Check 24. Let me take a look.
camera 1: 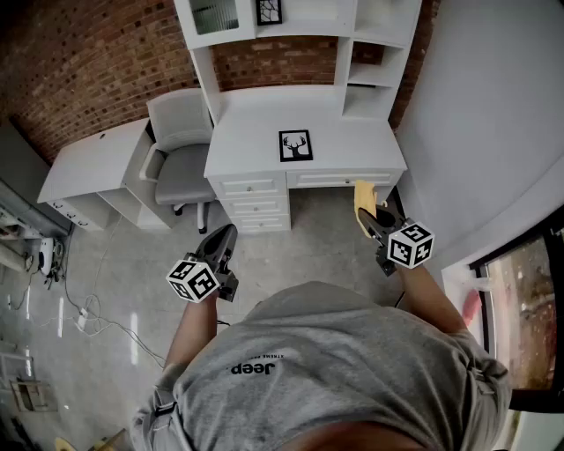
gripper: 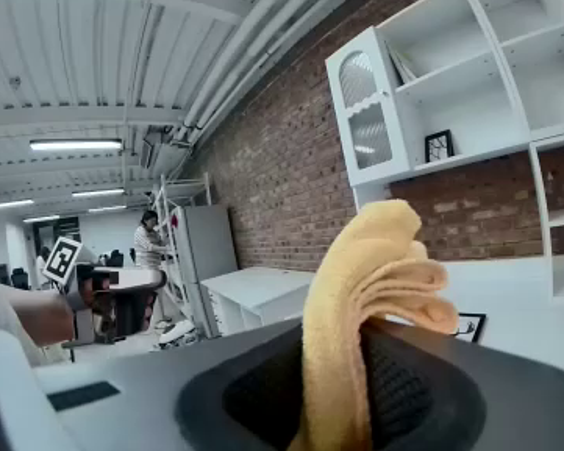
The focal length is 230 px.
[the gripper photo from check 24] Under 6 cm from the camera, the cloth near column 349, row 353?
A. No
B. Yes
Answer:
A. No
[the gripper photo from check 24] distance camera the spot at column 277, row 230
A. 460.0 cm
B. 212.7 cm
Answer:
B. 212.7 cm
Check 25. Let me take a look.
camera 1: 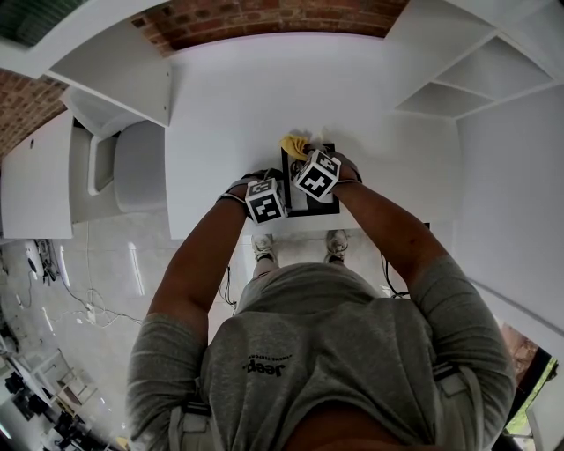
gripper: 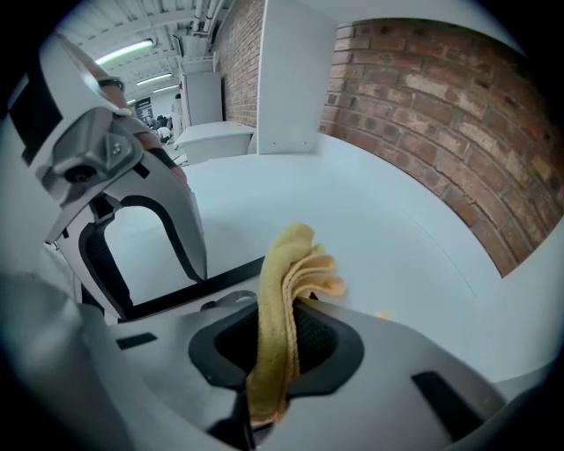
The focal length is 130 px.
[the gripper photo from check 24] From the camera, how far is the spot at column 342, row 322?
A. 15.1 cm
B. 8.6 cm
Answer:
B. 8.6 cm
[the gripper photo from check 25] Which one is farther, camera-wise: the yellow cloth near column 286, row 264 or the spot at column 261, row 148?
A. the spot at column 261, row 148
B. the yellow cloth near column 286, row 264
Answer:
A. the spot at column 261, row 148
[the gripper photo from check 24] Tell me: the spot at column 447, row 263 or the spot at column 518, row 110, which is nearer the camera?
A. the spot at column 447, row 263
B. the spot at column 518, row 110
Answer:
B. the spot at column 518, row 110
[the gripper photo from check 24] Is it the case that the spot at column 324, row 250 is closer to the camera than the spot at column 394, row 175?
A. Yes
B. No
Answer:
B. No
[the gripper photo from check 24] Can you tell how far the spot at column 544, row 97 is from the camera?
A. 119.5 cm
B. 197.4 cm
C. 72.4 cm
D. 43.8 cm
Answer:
D. 43.8 cm
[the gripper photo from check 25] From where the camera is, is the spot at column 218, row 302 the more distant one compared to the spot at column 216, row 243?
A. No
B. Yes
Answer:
A. No
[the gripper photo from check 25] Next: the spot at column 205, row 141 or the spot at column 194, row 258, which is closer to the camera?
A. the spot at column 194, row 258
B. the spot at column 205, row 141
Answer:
A. the spot at column 194, row 258
